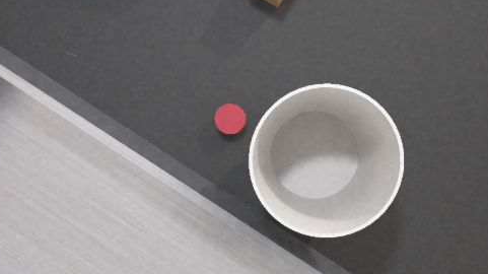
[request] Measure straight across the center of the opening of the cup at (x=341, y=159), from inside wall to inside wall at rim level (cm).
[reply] 6.7
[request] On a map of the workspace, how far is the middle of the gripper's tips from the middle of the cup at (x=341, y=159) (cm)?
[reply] 5.6
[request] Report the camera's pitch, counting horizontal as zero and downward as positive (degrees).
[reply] 87
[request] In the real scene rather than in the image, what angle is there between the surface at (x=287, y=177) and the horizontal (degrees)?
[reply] 0
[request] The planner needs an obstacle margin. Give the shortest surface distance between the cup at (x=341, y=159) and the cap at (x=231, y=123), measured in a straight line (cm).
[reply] 1.6
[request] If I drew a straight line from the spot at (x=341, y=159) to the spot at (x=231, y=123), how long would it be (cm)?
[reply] 6.9
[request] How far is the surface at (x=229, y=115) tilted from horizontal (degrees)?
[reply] 0
